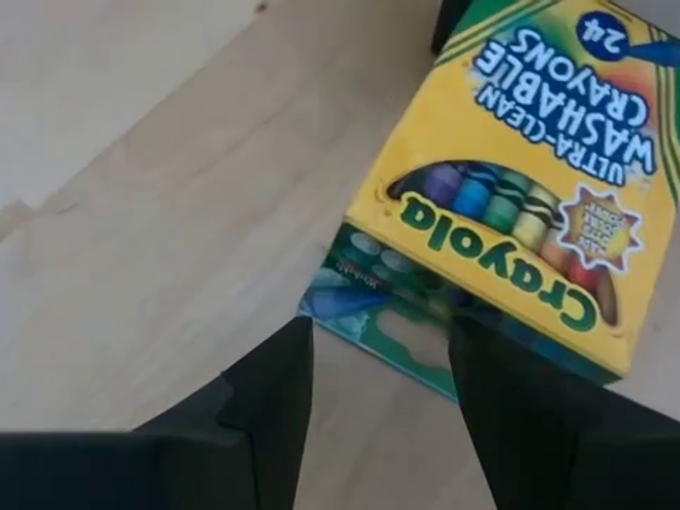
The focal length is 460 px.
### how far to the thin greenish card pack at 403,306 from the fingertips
1.0 cm.

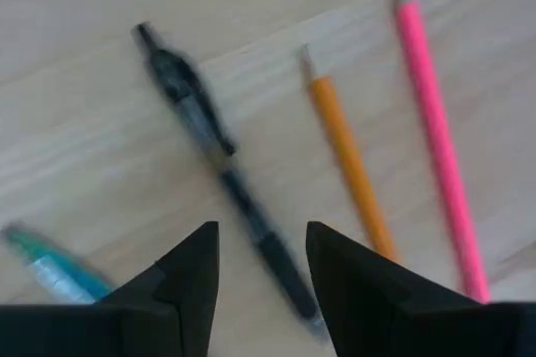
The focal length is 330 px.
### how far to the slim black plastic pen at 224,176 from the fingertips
2.8 cm.

